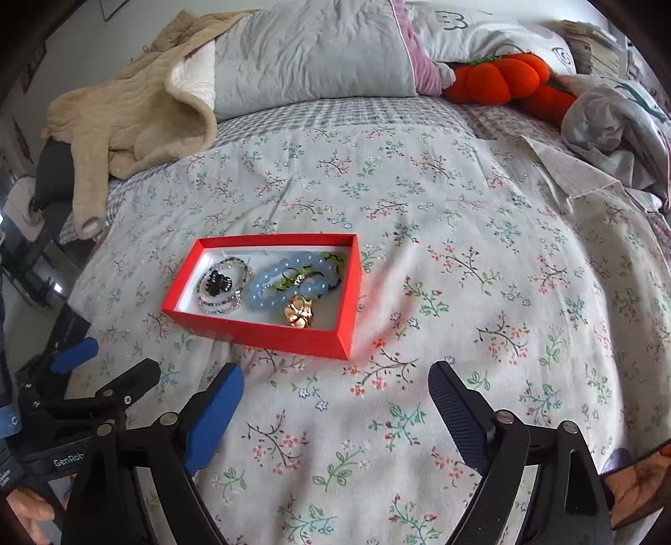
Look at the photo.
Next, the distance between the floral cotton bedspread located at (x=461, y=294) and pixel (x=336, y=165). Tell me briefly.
About 29.0 centimetres.
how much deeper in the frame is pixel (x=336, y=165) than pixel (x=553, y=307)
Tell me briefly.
Looks like 19.2 centimetres.
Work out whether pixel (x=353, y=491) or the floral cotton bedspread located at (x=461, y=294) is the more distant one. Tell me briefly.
Looks like the floral cotton bedspread located at (x=461, y=294).
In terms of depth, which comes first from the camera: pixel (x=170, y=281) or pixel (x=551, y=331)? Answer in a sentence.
Pixel (x=551, y=331) is the nearer one.
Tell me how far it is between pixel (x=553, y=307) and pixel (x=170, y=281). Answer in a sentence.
My estimate is 45.8 centimetres.
